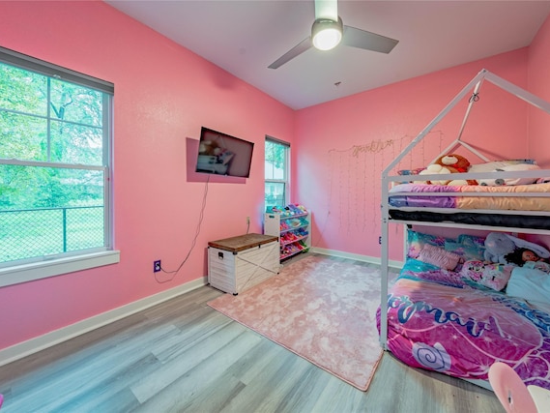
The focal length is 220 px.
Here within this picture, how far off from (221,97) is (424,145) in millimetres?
2757

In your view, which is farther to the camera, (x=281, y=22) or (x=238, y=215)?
(x=238, y=215)

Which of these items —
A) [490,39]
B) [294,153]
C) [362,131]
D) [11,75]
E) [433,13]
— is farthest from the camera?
[294,153]

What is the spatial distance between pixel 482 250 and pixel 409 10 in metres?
2.38

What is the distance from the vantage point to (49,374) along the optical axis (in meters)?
1.28

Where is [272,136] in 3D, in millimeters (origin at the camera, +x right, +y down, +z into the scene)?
(-59, -1157, 3578)

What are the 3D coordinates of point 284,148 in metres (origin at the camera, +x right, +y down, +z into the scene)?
(0.17, -1.10, 4.08)

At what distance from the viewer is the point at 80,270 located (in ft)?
5.35

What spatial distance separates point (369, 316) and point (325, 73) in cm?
284

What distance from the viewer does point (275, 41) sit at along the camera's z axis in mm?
2184

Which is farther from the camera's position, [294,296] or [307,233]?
[307,233]

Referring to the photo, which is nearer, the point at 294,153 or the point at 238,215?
the point at 238,215

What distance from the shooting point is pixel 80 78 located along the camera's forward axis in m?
1.63

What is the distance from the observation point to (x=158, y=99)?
6.83 ft

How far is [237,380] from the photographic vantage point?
1.28 m

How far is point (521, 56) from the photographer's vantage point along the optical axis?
2.39 m

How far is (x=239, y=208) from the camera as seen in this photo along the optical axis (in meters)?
3.01

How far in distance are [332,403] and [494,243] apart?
2.23 meters

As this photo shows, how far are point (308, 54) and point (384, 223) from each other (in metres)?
2.05

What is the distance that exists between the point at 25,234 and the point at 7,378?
87 centimetres

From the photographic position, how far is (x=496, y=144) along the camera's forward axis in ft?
8.44

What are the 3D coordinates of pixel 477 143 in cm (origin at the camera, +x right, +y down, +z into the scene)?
(242, -75, 266)

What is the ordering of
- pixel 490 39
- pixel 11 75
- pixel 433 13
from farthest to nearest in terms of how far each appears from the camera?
pixel 490 39, pixel 433 13, pixel 11 75
